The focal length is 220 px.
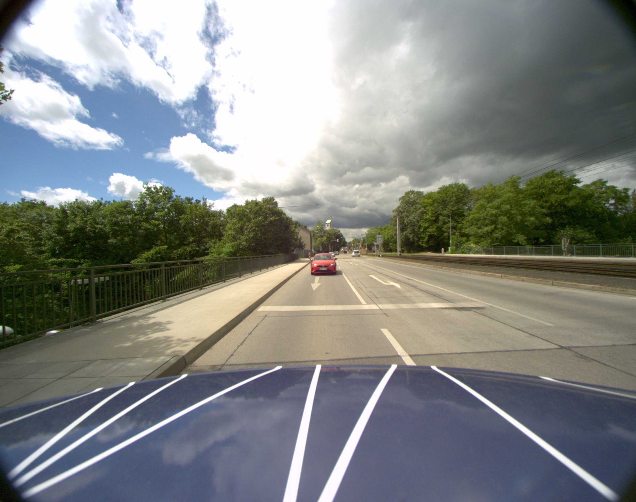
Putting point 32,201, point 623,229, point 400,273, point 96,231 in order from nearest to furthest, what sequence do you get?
point 400,273 → point 96,231 → point 32,201 → point 623,229

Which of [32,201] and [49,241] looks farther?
[32,201]

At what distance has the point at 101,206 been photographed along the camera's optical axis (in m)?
32.2

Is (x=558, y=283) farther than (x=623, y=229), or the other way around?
(x=623, y=229)

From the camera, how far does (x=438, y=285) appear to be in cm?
1031

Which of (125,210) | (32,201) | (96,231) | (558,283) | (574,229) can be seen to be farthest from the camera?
(574,229)

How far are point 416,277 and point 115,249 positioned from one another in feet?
118

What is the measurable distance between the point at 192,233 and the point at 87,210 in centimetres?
1212

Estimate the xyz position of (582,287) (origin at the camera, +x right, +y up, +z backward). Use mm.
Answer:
(9101, -1190, -7708)

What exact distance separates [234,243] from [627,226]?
64899 mm

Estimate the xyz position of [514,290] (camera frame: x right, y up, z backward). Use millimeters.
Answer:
(7384, -1401, -8435)

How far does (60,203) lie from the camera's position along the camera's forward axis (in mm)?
28395

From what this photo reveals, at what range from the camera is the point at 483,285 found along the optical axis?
988cm

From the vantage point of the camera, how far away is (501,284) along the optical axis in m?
9.92

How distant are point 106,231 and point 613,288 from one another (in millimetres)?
41933

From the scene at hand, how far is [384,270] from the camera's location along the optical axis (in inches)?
690

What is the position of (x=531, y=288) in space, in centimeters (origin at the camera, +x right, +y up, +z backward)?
(839, -138, -884)

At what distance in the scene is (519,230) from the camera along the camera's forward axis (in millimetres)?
34741

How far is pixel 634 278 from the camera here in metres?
9.35

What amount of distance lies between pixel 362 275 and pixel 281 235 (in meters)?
17.0

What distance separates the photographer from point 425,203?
188 ft

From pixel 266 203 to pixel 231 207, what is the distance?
33.5 feet
